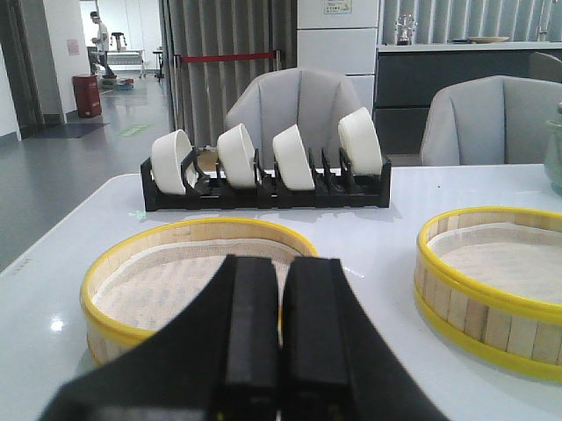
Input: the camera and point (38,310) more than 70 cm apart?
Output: no
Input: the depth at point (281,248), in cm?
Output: It's 48.6 cm away.
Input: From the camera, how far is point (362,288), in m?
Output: It's 0.484 m away.
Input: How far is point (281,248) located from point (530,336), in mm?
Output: The distance is about 248 mm.
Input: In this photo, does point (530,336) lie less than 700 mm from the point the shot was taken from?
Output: yes
